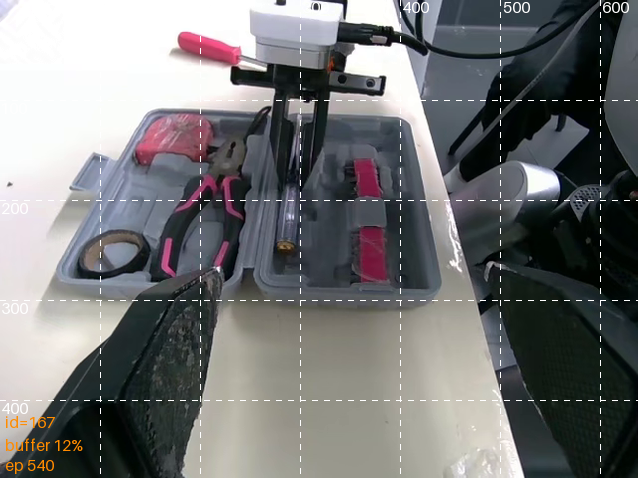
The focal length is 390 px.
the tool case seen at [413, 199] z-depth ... 29 cm
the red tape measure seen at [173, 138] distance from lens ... 33 cm
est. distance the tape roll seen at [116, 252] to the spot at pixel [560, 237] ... 38 cm
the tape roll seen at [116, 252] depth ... 27 cm
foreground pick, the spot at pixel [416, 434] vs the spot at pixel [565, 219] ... the spot at pixel [416, 434]
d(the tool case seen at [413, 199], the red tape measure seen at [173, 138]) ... 20 cm
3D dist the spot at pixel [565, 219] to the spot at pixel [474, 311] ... 18 cm
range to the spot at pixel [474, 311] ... 26 cm
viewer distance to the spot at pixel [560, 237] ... 37 cm
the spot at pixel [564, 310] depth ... 7 cm
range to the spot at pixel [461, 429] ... 21 cm
